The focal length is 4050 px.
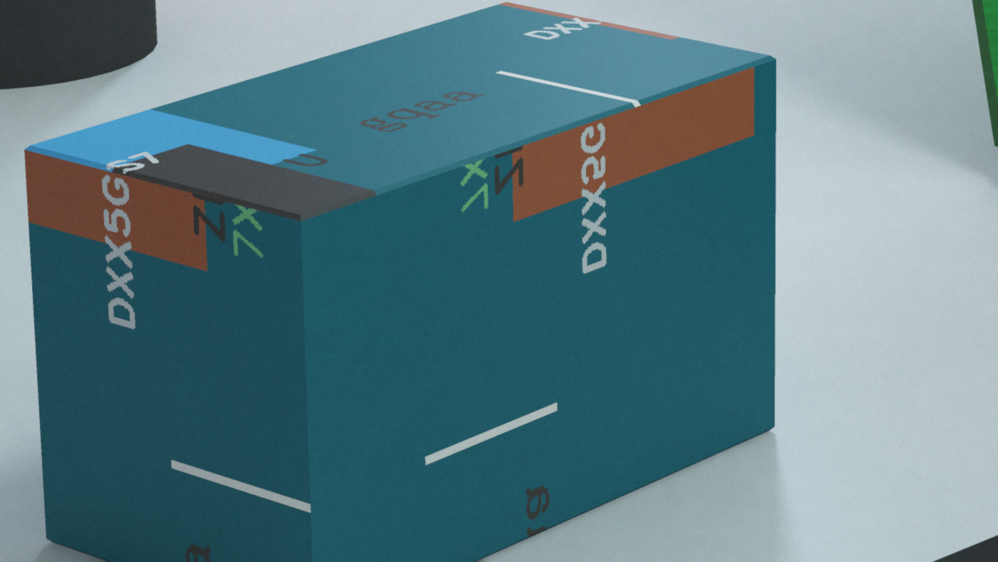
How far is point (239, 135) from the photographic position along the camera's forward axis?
2.434ft

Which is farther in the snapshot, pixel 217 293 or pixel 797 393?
pixel 797 393

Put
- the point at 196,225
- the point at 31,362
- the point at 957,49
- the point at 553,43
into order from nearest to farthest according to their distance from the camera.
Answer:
the point at 196,225, the point at 553,43, the point at 31,362, the point at 957,49

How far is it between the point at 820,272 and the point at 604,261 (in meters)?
0.16

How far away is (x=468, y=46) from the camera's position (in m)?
0.80

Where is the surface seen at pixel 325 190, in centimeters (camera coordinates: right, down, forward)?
(-3.0, -1.6, 70.8)

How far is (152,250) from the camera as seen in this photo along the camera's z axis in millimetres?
722

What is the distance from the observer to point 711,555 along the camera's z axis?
2.464ft

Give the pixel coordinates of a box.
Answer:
[405,294]

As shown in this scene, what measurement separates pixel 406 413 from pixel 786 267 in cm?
20.6

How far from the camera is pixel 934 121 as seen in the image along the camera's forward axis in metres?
1.02

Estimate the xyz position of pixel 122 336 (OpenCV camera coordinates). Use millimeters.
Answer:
(-68, 10, 733)

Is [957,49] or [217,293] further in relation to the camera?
[957,49]

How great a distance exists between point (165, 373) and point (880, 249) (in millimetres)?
246

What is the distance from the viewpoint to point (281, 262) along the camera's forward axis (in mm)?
700

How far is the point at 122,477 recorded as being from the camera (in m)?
0.74

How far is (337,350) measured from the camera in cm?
70.8

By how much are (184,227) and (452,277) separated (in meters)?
0.05
